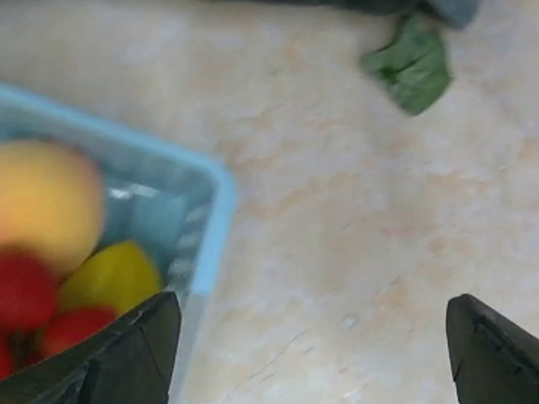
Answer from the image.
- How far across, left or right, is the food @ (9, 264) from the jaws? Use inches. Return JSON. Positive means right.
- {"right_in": -5.1}
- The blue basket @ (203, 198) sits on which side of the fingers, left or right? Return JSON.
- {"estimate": "left"}
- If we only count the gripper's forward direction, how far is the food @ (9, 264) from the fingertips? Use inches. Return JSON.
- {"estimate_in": 2.6}
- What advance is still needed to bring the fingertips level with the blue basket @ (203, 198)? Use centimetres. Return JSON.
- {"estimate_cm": 13.1}
